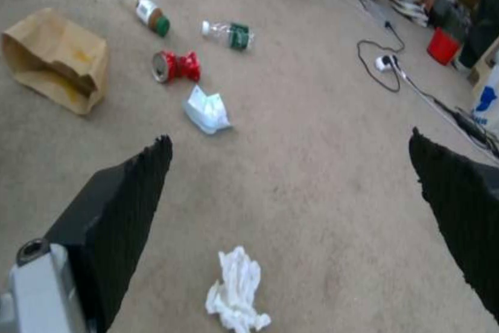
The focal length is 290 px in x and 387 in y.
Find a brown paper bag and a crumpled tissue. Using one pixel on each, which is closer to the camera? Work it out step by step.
Brown paper bag: pixel (57, 61), depth ≈ 55.8 cm
Crumpled tissue: pixel (235, 294), depth ≈ 46.9 cm
Comparison: 46.9 < 55.8
Answer: crumpled tissue
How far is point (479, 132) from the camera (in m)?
1.553
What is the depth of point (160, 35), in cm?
84.7
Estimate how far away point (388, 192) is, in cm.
87.2
